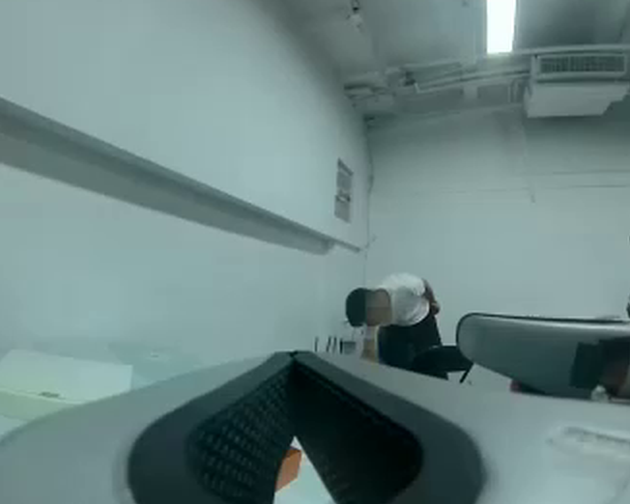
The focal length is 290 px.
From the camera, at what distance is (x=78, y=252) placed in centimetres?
91.2

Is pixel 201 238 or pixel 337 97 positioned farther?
pixel 337 97

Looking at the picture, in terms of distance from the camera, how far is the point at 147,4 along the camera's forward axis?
33.68 inches

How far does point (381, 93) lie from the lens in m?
2.849

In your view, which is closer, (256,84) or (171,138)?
(171,138)

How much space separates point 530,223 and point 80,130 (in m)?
3.625

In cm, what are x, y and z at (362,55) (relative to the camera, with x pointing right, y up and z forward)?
(48.6, 182.4, 236.1)

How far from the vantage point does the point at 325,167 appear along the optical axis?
7.931 ft

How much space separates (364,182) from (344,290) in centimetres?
126.9

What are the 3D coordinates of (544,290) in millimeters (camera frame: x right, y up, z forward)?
(2304, -437, 2611)

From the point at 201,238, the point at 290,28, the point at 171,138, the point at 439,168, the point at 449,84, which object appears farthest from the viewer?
the point at 439,168

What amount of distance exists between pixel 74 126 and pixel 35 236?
16.62 inches

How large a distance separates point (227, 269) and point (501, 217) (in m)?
2.786

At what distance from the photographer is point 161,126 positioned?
40.58 inches

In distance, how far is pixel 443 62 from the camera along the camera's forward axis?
2.239 metres

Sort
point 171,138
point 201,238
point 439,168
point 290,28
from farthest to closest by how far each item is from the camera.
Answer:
point 439,168 > point 290,28 > point 201,238 > point 171,138

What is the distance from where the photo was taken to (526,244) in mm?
2722

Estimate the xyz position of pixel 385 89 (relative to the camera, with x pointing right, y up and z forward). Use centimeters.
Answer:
(79.1, 171.2, 281.3)

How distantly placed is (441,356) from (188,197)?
166.4 centimetres

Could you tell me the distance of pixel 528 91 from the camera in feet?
7.742

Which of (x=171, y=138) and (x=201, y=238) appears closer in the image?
(x=171, y=138)

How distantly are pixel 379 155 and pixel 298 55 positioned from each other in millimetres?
1760

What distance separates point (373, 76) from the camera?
263.9 cm
